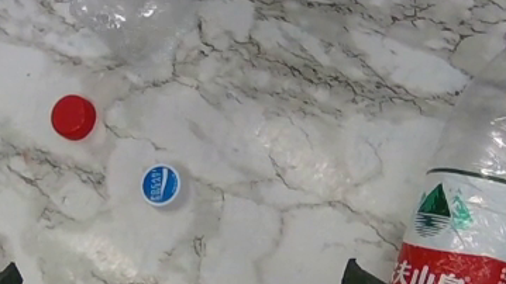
1. Is the plain red cap at x=73, y=115 small enough across to fit between gripper fingers set to 5 cm? Answer in JSON.
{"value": true}
2. Taking the plain red cap at x=73, y=115 as the fixed target, in which direction, right or left, must the red-labelled bottle travel within the frame? Answer in JSON.
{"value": "left"}
3. Keeping the blue label where it is, which way must the red-labelled bottle be moved to reach it, right or left? Answer in JSON.
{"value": "left"}
4. Please say whether the blue label is too wide for gripper fingers that open to 1.1 cm. Answer in JSON.
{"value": true}
5. In the frame, which way do you look from the plain red cap at x=73, y=115 to find the blue label: down or up? Answer in JSON.
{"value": "down"}
6. To drag the plain red cap at x=73, y=115 across to the red-labelled bottle, does it go up or down in the image? Answer in JSON.
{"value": "down"}
